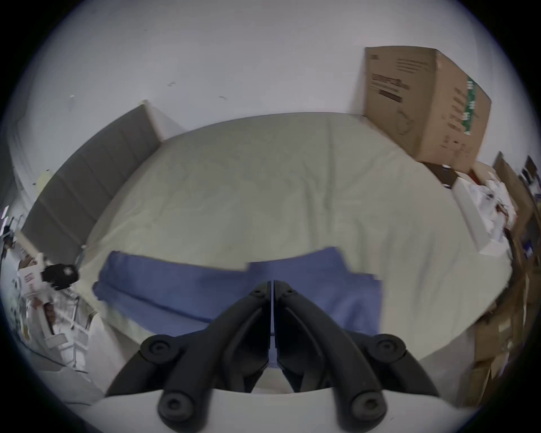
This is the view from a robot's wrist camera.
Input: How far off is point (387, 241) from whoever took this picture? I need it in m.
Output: Close to 0.28m.
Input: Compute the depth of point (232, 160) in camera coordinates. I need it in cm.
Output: 55cm, roughly.
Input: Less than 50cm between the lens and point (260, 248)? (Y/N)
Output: Y.
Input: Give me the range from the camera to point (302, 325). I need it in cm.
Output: Close to 6cm.
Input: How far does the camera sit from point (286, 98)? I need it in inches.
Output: Approximately 32in.
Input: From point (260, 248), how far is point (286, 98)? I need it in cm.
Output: I'd say 96cm.
